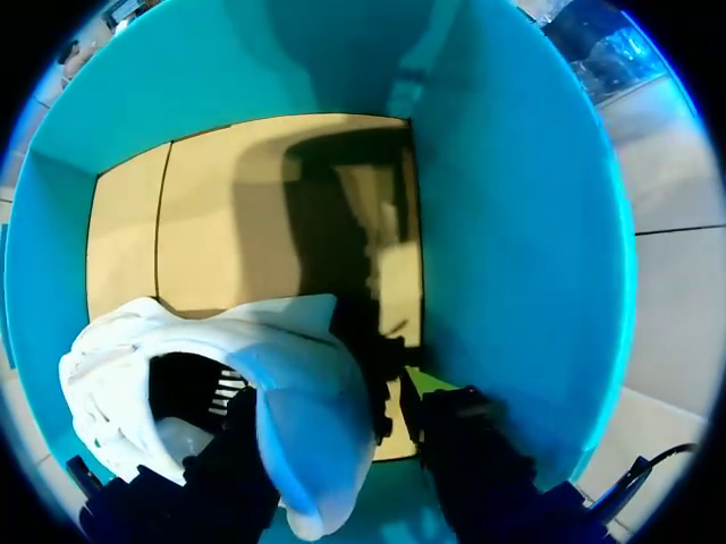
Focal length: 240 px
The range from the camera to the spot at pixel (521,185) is 2.4 in.
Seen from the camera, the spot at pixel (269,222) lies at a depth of 6.0 in.
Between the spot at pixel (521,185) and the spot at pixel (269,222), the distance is 5.8 in.
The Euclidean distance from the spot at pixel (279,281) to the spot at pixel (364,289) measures 2.2 in.
